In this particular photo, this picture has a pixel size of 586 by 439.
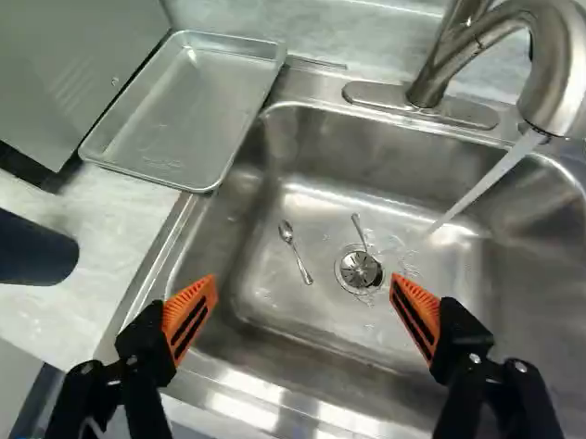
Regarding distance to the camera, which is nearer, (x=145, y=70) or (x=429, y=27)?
(x=429, y=27)

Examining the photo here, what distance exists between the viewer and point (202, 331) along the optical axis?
11.47 inches

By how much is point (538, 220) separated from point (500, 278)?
0.125 metres

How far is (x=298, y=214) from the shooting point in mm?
540

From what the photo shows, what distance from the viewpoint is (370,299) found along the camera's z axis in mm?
466

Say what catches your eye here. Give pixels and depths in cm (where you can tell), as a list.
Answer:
- faucet [542, 53]: 14.2 cm
- cup [33, 248]
- shallow metal tray [182, 113]: 39.9 cm
- drain [358, 269]: 49.4 cm

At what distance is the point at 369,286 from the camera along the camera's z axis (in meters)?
0.478

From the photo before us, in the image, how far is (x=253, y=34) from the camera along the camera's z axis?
440mm

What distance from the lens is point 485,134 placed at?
13.86 inches

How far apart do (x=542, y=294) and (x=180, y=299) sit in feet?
1.652

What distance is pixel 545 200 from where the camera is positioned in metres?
0.343

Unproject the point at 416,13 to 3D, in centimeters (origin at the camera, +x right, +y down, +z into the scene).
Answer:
(19.2, -32.0, 34.1)

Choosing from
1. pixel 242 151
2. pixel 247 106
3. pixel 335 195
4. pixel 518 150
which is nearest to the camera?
pixel 518 150

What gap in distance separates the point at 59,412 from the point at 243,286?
0.401m

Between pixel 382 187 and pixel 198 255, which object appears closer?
pixel 198 255

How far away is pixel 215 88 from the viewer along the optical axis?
16.50 inches

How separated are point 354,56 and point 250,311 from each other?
0.539 meters

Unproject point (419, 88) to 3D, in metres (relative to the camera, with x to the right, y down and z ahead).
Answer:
(0.195, -0.201, 0.339)
